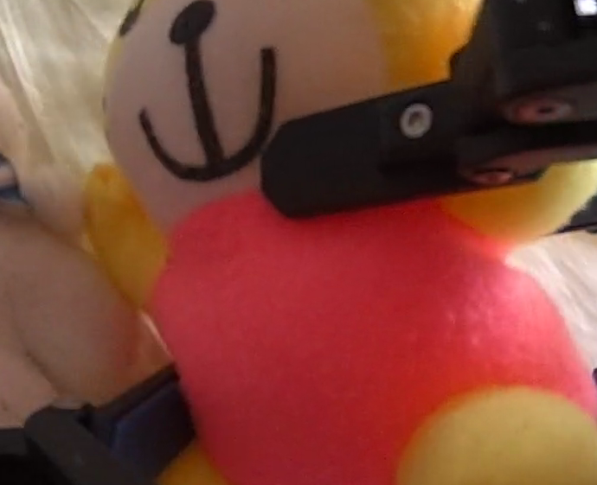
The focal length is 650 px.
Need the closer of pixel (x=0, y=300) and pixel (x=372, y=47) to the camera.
pixel (x=372, y=47)
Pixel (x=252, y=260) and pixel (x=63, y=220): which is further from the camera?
pixel (x=63, y=220)
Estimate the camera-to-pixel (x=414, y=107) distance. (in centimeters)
approximately 9.2 centimeters
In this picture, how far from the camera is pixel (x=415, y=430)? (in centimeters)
approximately 10.1 centimeters
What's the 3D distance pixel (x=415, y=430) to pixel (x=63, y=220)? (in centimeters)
approximately 9.8 centimeters
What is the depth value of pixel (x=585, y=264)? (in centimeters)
approximately 20.8 centimeters
